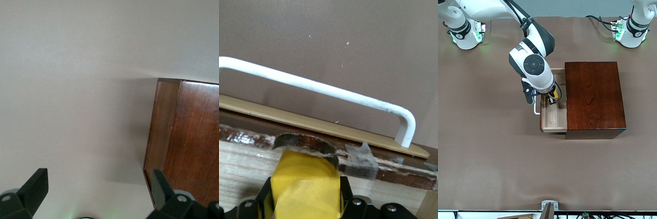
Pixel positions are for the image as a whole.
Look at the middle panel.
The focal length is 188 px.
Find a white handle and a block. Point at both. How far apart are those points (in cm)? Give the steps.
White handle: at (304, 85), depth ≈ 13.1 cm
Block: at (305, 193), depth ≈ 13.1 cm
Gap in the image plane ≈ 7.6 cm
Depth gap = 13.1 − 13.1 = 0.0 cm
Straight-line distance = √(gap in the image plane² + depth gap²) = √(7.6² + 0.0²) = 7.6 cm
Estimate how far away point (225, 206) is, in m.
0.187
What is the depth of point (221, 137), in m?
0.098
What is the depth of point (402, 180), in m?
0.117
